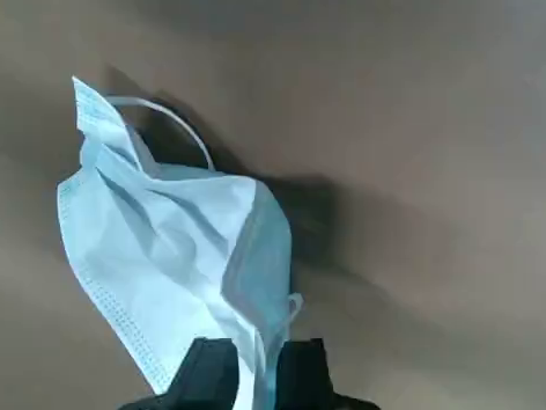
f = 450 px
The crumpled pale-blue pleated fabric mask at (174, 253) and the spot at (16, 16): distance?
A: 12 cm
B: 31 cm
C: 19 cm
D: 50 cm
A
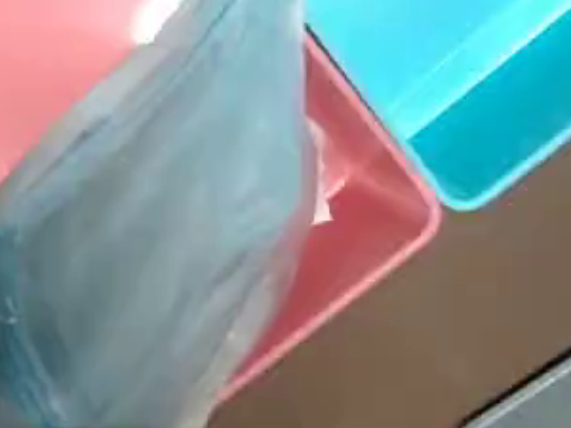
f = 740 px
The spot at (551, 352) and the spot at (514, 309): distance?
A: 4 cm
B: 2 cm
A
